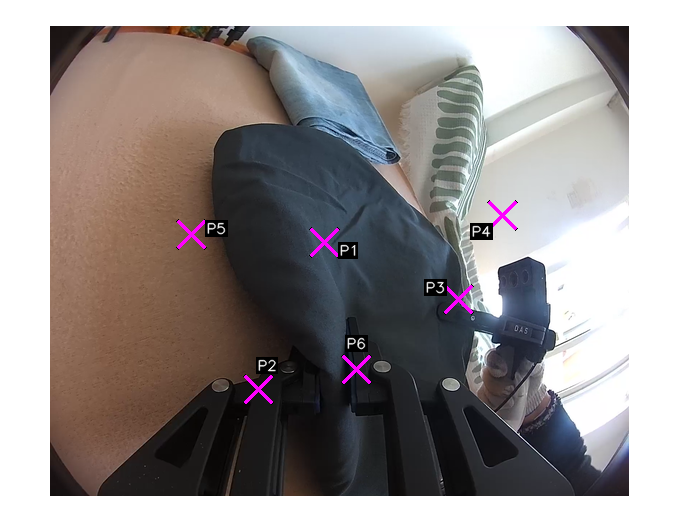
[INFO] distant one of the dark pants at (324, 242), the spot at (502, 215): spot at (502, 215)
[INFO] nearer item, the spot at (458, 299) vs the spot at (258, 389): spot at (258, 389)
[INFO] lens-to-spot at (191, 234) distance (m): 0.10
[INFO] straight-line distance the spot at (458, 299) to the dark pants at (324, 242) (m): 0.16
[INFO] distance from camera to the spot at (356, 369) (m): 0.08
